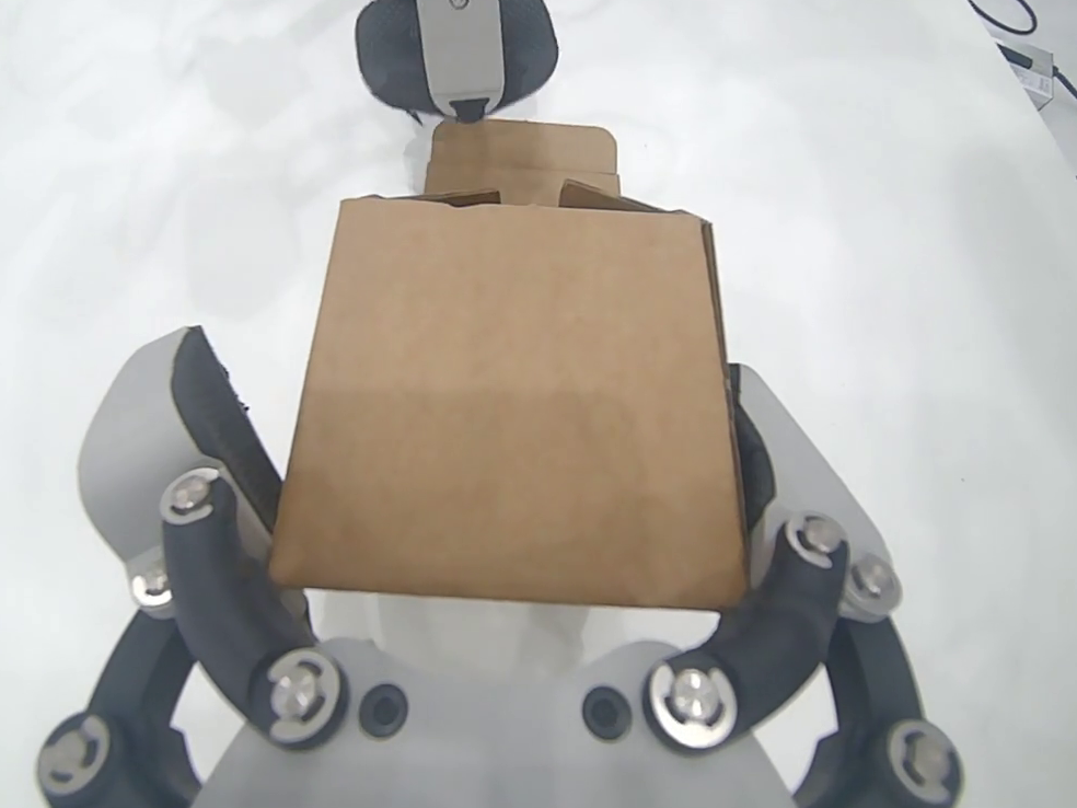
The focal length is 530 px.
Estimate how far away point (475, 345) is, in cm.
10.1
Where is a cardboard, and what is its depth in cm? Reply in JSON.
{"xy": [514, 412], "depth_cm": 9.6}
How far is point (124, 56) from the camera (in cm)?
23.9
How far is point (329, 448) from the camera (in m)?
0.094
